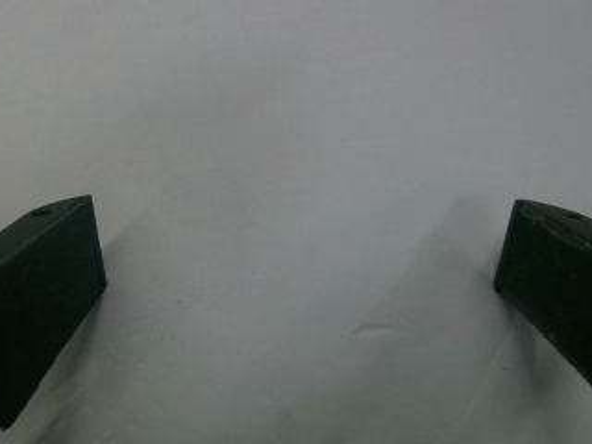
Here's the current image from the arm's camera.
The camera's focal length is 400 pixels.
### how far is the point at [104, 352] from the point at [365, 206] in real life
about 72 mm

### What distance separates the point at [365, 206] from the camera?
about 107 mm

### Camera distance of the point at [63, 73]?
about 118 mm

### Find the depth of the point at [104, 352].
about 87 mm

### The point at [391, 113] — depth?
about 121 mm

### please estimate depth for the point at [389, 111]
about 121 mm

